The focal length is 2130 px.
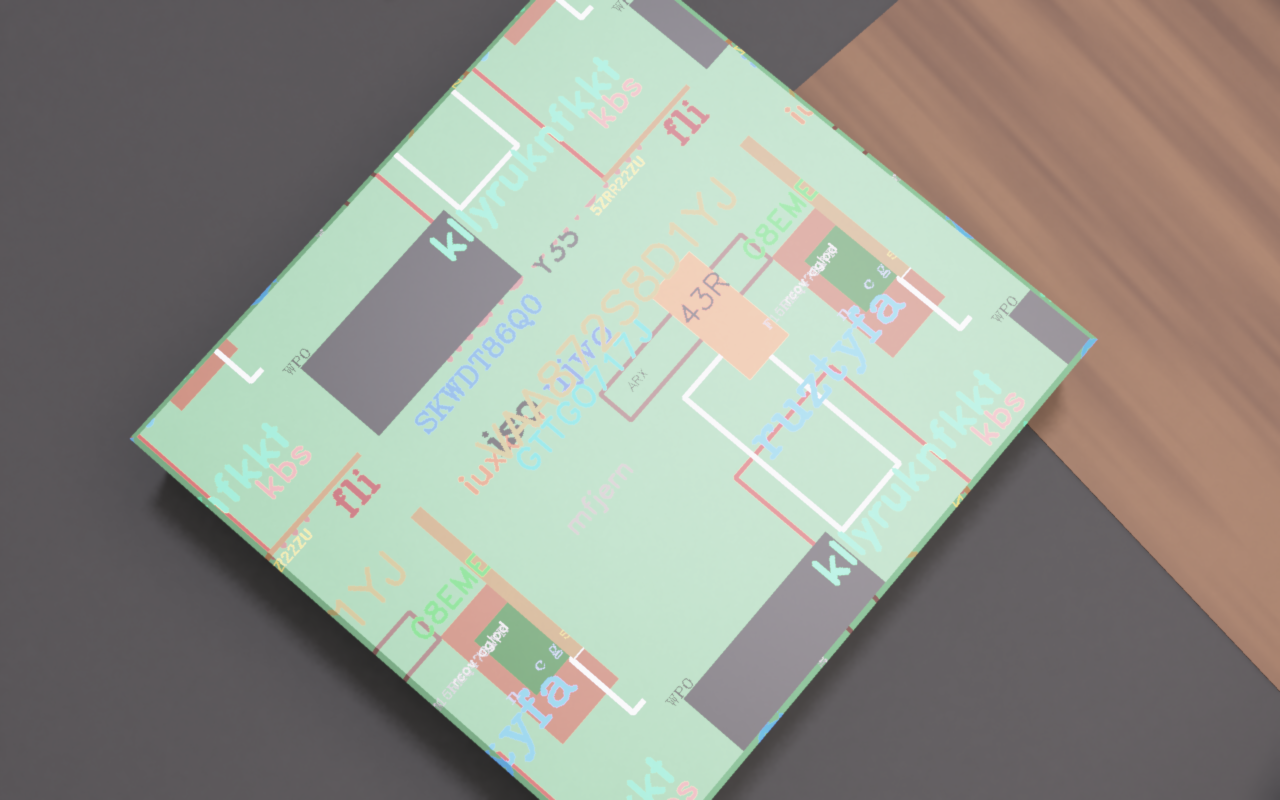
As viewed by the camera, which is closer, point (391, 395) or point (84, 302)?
point (391, 395)

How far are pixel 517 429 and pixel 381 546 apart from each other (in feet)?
0.075

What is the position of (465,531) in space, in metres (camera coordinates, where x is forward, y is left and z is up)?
(0.273, 0.022, -0.017)

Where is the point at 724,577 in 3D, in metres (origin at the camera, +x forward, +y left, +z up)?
(0.272, -0.011, -0.023)

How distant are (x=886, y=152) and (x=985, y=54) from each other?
2.1cm

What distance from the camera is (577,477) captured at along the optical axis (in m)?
0.274

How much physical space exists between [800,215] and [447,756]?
88mm

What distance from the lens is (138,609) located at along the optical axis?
0.295 metres

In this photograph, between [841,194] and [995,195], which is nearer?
[841,194]

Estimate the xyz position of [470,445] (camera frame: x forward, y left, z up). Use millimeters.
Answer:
(275, 22, -6)

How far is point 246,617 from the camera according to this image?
29.5 cm

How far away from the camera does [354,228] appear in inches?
11.02

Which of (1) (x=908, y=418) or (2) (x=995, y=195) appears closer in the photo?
(1) (x=908, y=418)

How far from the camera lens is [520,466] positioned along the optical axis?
0.899 ft

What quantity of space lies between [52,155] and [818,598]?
0.421ft

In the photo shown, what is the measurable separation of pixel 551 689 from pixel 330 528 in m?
0.035

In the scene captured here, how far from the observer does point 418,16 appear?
12.25 inches

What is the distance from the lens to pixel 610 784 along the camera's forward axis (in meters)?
0.267

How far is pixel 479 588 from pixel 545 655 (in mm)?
12

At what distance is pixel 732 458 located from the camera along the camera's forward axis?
10.80 inches

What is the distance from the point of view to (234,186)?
12.06 inches
